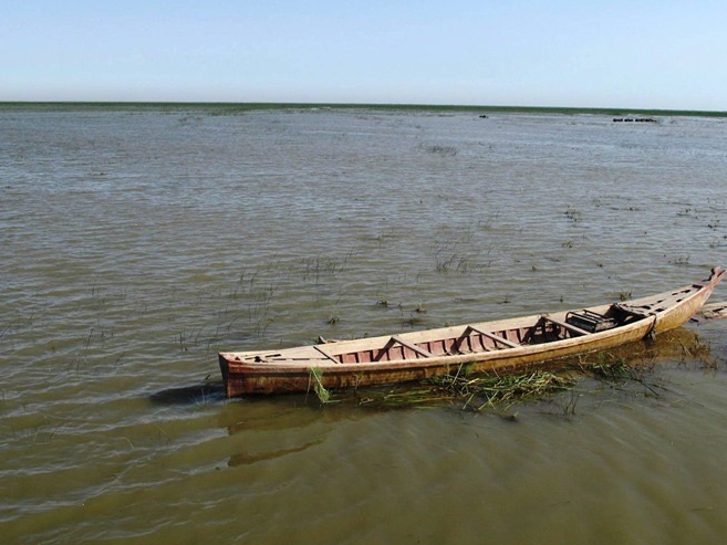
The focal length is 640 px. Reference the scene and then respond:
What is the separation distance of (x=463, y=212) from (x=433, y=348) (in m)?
11.5

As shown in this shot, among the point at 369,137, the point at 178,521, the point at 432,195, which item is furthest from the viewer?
the point at 369,137

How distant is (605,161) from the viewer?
126ft

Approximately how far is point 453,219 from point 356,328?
30.9 feet

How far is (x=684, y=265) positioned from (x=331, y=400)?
10298 millimetres

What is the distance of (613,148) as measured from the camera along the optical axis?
160ft

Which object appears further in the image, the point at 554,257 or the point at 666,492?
the point at 554,257

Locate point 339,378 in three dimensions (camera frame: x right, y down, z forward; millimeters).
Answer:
(-289, 1335, 8340)

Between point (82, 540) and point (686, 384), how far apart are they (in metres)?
7.65

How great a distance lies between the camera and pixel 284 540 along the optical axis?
6022 millimetres

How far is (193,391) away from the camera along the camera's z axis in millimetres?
8639

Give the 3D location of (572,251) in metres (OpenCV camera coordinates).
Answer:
(5.28, -0.53, 15.82)

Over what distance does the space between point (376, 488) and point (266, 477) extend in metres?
1.17

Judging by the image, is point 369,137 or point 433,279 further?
point 369,137

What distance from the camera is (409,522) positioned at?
6202 mm

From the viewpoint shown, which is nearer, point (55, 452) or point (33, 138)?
point (55, 452)

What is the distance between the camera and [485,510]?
6.34 m

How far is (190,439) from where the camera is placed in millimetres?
7616

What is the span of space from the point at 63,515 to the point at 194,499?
1.14m

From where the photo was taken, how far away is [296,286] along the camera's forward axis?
12.9m

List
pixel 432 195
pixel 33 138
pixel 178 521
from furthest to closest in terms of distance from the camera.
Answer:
1. pixel 33 138
2. pixel 432 195
3. pixel 178 521

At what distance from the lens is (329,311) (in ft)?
38.2

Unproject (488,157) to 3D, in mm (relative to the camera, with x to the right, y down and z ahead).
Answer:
(7760, -7130, 38977)
